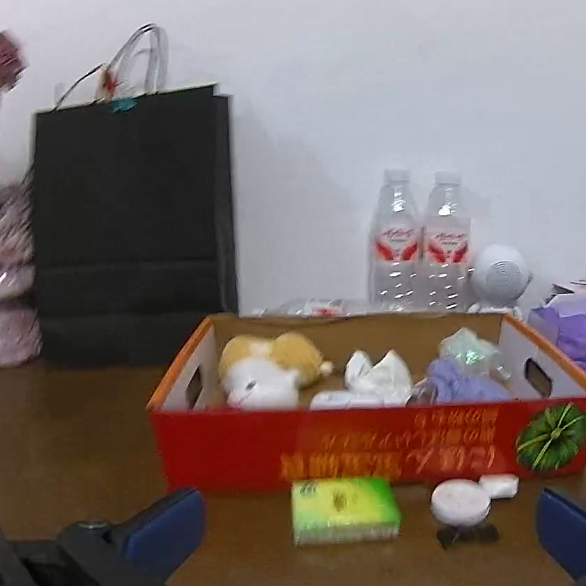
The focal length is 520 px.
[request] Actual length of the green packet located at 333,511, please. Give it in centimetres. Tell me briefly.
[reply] 6.6 cm or so.
